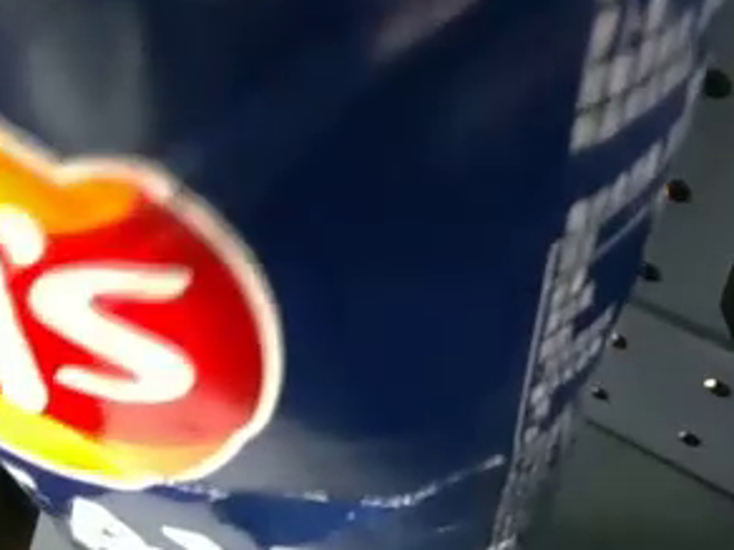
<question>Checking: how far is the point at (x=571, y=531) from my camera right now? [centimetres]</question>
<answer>About 20.4 centimetres</answer>
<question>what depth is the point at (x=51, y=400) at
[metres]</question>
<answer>About 0.059 metres</answer>
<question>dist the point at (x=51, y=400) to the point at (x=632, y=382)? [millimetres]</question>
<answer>About 168 millimetres</answer>
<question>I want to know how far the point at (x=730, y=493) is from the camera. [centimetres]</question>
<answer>About 20.4 centimetres</answer>
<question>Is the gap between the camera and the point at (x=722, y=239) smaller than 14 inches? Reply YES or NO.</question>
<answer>YES</answer>
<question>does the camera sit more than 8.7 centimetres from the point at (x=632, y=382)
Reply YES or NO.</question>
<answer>YES</answer>
